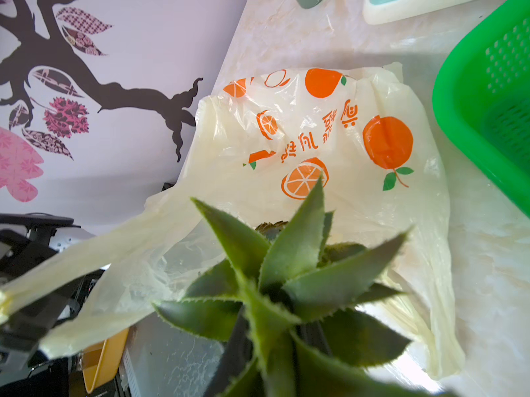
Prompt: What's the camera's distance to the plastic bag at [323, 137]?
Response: Approx. 28.4 centimetres

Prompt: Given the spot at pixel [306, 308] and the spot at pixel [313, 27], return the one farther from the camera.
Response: The spot at pixel [313, 27]

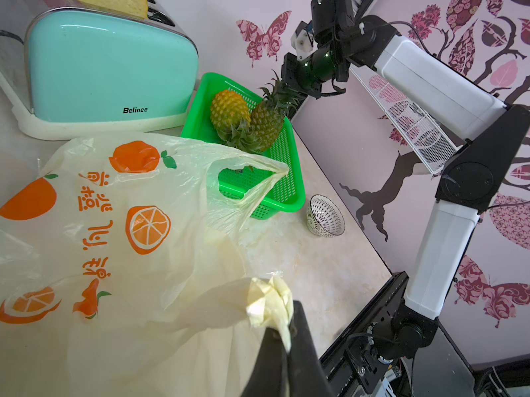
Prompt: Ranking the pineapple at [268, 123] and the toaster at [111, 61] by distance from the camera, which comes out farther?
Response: The pineapple

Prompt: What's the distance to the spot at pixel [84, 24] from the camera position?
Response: Approx. 29.3 centimetres

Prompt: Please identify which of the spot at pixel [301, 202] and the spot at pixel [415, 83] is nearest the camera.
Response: The spot at pixel [415, 83]

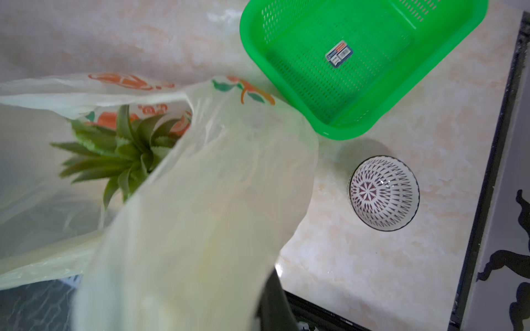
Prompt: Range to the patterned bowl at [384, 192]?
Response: Approx. 34.4 centimetres

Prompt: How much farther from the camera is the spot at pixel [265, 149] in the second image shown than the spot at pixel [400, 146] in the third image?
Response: 22.7 centimetres

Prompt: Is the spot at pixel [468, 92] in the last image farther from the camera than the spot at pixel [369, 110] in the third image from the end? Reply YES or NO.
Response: YES

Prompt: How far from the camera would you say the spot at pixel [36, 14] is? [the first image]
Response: Approx. 42.5 centimetres

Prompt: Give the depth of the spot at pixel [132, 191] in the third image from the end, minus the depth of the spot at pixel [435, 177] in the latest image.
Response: 32.4 centimetres

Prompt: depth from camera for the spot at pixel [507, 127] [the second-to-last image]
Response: Approx. 24.6 centimetres

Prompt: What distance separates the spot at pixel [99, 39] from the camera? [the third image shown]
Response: Approx. 39.5 centimetres

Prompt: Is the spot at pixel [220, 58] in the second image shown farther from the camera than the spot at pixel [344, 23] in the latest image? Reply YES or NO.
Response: YES

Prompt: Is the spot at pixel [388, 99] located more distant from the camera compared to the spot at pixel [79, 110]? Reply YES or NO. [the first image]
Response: NO

